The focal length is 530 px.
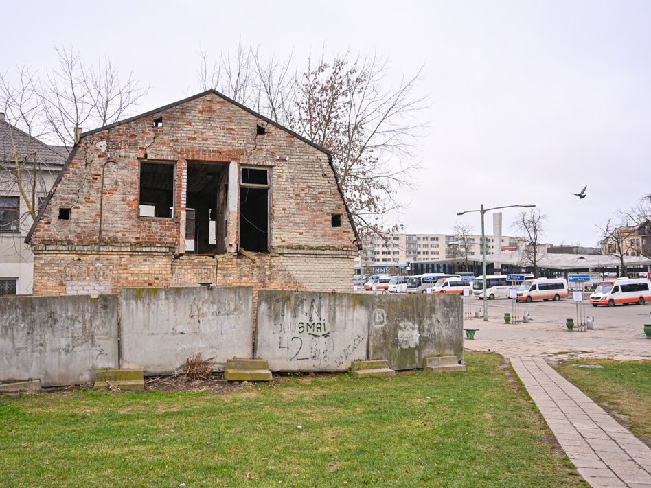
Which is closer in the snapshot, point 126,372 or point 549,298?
point 126,372

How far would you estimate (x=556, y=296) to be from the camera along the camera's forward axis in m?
47.2

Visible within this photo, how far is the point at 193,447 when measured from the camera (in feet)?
20.4

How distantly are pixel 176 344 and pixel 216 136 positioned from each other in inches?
209

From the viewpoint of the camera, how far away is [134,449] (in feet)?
20.1

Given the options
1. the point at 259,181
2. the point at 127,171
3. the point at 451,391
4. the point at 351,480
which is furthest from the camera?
the point at 259,181

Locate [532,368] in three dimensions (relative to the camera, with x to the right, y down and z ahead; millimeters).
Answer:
(4993, 3005, 12986)

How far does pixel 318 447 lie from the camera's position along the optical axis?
6323mm

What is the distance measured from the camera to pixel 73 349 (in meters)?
9.89

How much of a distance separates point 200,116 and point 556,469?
10671 mm

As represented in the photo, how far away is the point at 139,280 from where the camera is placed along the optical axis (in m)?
12.2

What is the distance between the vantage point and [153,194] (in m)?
17.9

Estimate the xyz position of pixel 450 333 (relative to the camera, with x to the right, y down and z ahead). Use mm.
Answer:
(2953, 2127, 12608)

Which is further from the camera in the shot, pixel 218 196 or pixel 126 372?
pixel 218 196

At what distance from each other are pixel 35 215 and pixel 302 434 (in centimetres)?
1623

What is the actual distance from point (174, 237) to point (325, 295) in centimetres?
399

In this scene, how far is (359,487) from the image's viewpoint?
16.7 feet

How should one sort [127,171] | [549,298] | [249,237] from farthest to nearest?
[549,298] → [249,237] → [127,171]

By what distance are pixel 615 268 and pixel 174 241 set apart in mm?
72971

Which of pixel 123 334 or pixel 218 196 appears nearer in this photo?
pixel 123 334

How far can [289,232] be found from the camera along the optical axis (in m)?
13.3

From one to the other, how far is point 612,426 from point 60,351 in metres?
9.34

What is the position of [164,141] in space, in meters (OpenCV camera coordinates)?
(-3.91, -2.50, 12.62)
